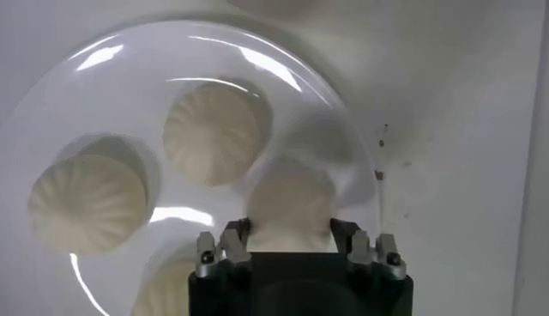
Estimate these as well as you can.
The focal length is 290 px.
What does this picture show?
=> A dark gripper at the bottom edge reaches over a shiny white plate holding several pale, pleated buns on a light-coloured surface.
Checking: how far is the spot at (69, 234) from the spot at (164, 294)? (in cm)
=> 8.3
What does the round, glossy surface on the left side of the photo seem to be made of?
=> Glazed ceramic or shiny plastic
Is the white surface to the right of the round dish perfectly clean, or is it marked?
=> It is marked with a few small dark specks.
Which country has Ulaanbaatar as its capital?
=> Ulaanbaatar is the capital of Mongolia.
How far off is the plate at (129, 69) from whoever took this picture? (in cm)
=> 23.2
